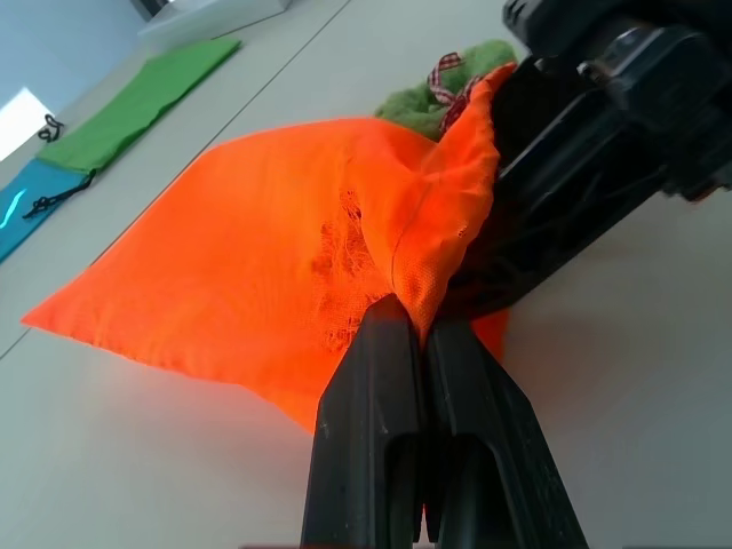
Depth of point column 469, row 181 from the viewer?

0.100 metres or so.

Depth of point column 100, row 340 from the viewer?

0.177 metres or so.

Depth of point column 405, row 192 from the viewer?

0.099 metres or so.

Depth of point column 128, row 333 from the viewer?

0.175 metres or so.

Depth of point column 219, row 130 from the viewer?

0.333 metres or so.

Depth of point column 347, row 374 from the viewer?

0.070 metres or so.

